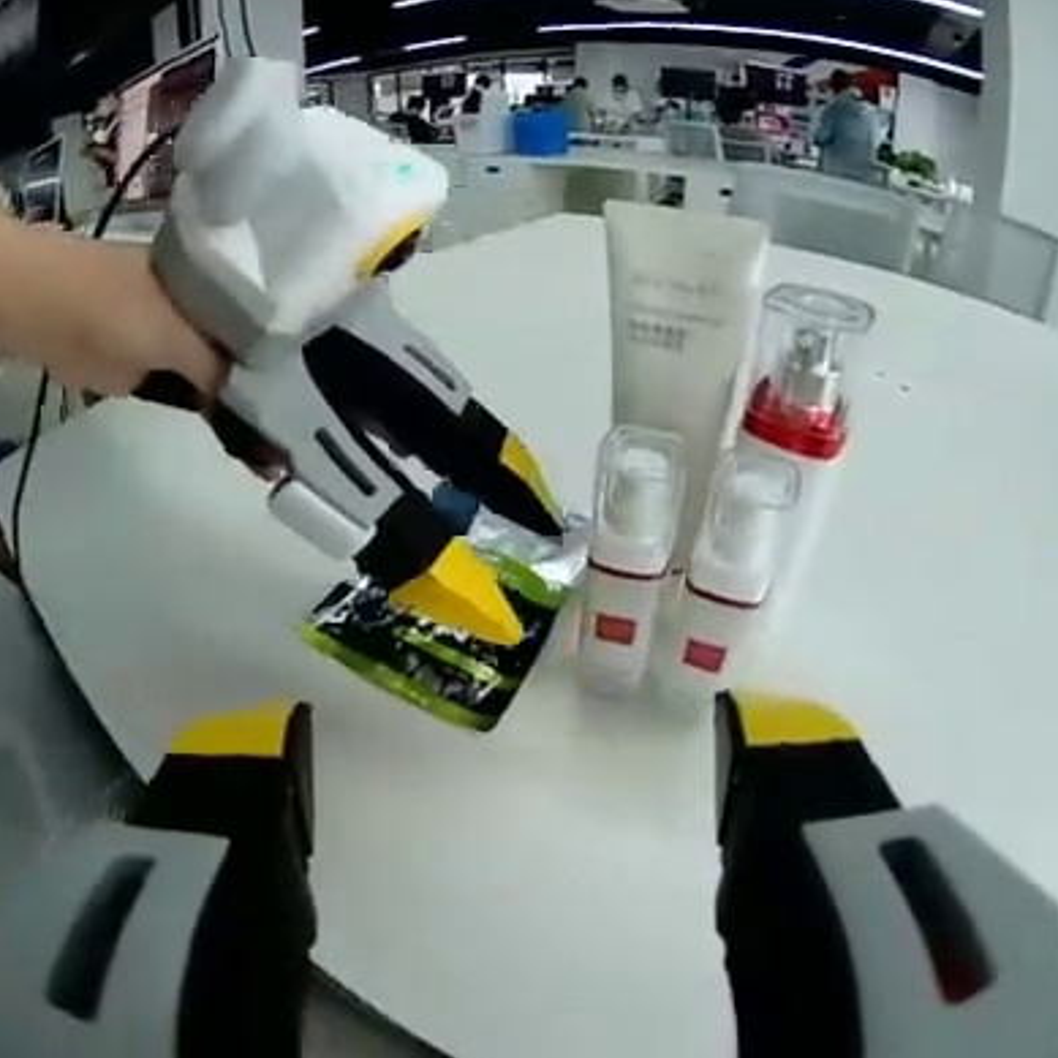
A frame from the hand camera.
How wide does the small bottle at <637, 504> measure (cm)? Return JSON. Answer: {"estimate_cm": 2.7}
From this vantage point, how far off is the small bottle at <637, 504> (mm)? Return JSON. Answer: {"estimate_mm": 173}
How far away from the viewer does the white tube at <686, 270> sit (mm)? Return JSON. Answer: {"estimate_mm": 189}
